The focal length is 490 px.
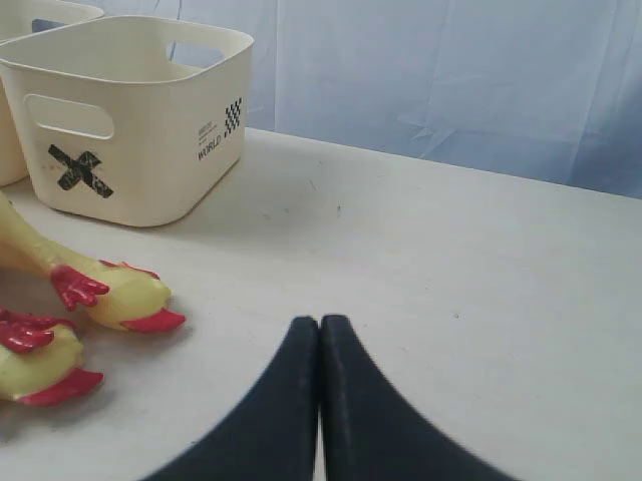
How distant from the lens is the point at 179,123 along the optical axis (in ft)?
1.364

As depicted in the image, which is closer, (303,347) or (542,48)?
(303,347)

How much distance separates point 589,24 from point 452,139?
226 millimetres

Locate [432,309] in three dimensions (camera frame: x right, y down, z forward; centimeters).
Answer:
(9.2, 7.3, 40.1)

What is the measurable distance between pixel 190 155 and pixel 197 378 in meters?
0.209

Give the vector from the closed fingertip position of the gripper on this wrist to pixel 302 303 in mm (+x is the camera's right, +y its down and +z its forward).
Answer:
(-13, 34, 271)

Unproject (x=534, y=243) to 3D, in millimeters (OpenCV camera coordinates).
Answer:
(217, 24, 504)

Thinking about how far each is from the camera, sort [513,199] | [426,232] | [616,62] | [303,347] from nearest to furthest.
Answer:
[303,347] → [426,232] → [513,199] → [616,62]

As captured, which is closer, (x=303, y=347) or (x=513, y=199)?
(x=303, y=347)

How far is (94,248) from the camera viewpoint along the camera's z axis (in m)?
0.427

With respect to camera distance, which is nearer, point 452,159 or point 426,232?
point 426,232

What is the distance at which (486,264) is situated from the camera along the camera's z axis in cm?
46.4

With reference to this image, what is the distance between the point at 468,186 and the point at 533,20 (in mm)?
250

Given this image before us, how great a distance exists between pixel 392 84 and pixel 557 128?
244 mm

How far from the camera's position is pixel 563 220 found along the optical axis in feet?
1.799

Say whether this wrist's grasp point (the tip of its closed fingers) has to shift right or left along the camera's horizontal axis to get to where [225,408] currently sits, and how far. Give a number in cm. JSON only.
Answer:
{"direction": "left", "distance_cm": 5.7}

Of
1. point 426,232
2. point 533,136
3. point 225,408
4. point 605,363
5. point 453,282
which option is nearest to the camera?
point 225,408

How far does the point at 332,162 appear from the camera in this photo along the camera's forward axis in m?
0.623

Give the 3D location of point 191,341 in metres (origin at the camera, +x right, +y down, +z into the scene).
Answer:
(-0.090, 0.085, 0.346)

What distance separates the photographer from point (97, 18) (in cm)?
56.0

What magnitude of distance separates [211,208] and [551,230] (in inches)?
14.07

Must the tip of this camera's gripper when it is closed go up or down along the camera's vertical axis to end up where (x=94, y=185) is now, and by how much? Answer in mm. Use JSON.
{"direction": "up", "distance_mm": 61}

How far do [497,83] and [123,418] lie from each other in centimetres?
63.5

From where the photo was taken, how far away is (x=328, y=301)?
15.63 inches

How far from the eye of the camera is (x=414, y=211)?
0.534m

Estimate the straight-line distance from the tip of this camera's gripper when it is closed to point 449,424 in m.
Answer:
0.227

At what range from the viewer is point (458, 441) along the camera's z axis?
30.0 cm
